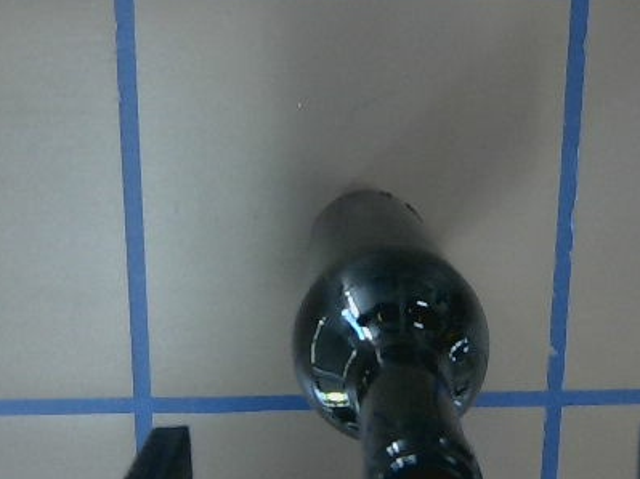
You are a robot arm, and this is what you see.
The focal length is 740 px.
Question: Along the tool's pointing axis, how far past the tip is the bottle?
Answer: 9.1 centimetres.

